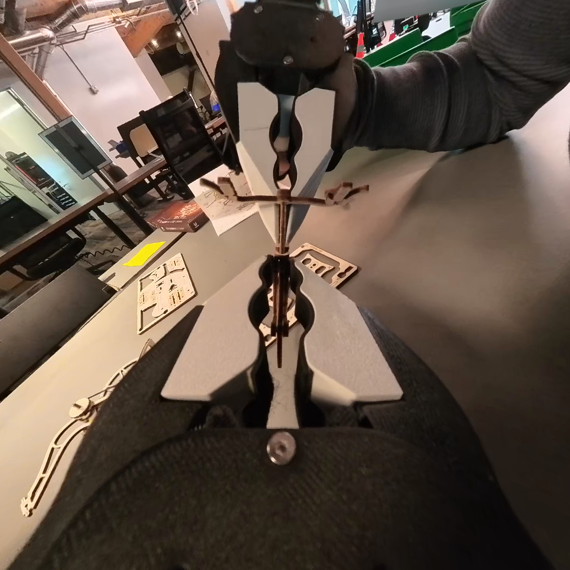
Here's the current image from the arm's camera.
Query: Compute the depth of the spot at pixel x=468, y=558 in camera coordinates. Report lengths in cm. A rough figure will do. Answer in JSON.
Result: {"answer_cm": 4}
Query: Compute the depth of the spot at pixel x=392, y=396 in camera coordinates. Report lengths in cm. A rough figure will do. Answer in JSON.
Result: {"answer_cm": 6}
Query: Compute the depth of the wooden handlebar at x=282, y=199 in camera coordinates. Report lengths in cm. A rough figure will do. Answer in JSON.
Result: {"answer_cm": 13}
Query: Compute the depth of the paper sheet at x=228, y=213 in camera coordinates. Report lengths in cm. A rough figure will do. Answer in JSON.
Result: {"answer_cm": 48}
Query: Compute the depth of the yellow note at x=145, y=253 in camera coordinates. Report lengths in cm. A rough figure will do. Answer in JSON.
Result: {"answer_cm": 54}
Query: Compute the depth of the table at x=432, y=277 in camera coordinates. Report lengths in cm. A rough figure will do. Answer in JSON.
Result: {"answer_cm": 20}
